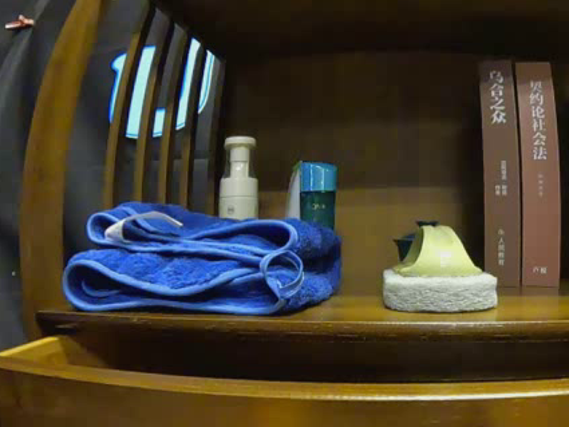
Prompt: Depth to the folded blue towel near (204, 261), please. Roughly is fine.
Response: 28 centimeters

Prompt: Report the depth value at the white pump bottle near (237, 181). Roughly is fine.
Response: 51 centimeters

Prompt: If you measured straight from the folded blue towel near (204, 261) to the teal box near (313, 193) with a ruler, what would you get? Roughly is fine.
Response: 22 centimeters

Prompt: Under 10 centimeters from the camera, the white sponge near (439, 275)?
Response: no

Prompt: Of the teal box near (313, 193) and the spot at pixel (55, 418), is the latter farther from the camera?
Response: no

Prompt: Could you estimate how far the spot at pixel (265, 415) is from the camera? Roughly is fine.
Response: 13 centimeters

